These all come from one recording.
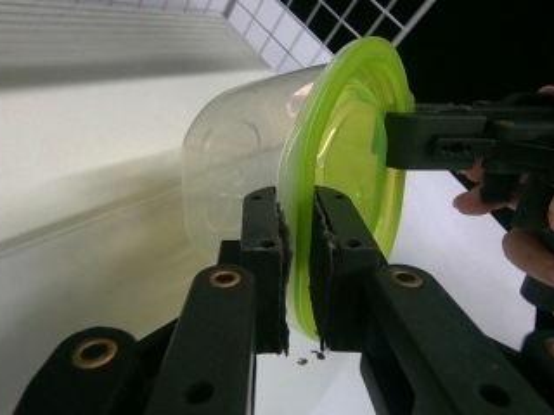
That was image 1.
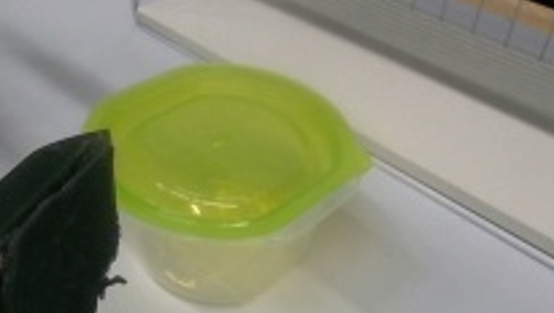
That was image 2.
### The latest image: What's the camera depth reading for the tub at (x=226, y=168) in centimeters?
The tub at (x=226, y=168) appears at a camera distance of 22.4 cm.

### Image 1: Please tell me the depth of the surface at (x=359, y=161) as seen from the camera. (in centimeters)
The surface at (x=359, y=161) appears at a camera distance of 16.7 cm.

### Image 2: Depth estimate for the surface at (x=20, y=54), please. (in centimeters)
The estimated depth of the surface at (x=20, y=54) from the camera is 38.7 cm.

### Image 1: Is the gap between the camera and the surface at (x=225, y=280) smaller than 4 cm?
No.

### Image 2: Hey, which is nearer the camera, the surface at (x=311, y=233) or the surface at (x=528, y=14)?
The nearer to the camera, of the surface at (x=311, y=233) and the surface at (x=528, y=14), is the surface at (x=311, y=233).

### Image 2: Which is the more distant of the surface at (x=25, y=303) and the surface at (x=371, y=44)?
Of the surface at (x=25, y=303) and the surface at (x=371, y=44), the more remote from the camera is the surface at (x=371, y=44).

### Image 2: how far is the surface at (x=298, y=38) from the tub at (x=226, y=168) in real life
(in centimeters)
The actual distance between the tub at (x=226, y=168) and the surface at (x=298, y=38) is close to 19.3 cm.

